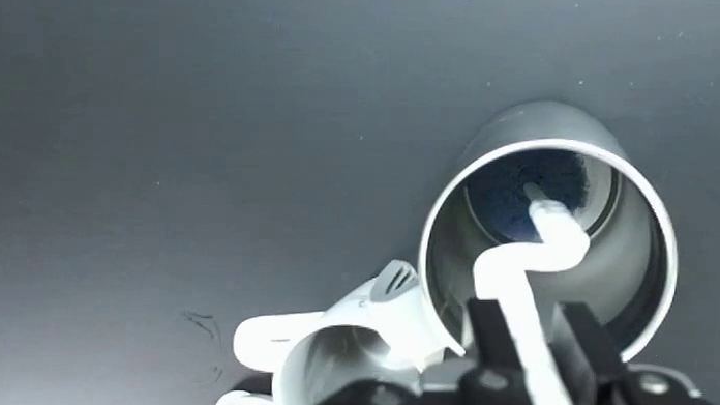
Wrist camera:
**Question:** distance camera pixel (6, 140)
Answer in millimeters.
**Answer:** It's 556mm away.

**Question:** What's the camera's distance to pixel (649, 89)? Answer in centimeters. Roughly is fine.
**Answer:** 45cm from the camera.

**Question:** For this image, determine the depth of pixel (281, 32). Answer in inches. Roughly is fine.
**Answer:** The depth is 20in.

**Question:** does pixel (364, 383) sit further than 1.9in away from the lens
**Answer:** Yes.

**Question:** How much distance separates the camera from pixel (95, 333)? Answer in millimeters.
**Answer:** It's 565mm away.

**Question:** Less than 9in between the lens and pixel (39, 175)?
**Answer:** No.

